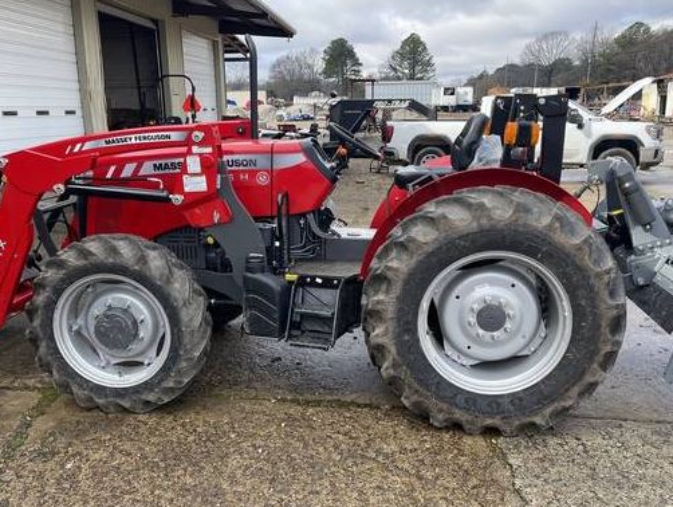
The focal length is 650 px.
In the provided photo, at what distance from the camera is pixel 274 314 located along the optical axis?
11.0 feet

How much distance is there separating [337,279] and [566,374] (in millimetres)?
1201

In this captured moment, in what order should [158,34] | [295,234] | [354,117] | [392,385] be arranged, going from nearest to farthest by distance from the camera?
1. [392,385]
2. [295,234]
3. [354,117]
4. [158,34]

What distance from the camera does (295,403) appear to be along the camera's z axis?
3513mm

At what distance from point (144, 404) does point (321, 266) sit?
120cm

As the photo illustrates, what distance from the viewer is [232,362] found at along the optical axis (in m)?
4.07

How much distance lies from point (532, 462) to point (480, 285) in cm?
82

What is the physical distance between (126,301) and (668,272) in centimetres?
277

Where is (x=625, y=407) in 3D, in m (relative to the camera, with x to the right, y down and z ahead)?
(1.52, 0.81, 3.48)

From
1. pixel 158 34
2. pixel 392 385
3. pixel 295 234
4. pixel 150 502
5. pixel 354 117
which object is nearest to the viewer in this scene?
pixel 150 502

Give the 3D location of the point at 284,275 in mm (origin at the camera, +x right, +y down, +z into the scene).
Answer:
(-277, 119, 3506)

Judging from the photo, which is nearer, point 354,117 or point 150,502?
point 150,502

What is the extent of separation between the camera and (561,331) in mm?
3042

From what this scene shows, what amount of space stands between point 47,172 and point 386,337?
1901mm

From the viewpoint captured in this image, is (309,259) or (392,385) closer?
(392,385)

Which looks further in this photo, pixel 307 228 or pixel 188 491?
pixel 307 228

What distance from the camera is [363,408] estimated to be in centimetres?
343

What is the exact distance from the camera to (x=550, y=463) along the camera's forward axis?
291cm

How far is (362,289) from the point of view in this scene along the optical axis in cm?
337

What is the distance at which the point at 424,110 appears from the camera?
1003cm

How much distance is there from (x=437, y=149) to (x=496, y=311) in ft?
39.5

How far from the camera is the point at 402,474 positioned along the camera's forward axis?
2814mm

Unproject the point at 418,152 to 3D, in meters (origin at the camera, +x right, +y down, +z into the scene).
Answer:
(1.85, -2.28, 14.79)
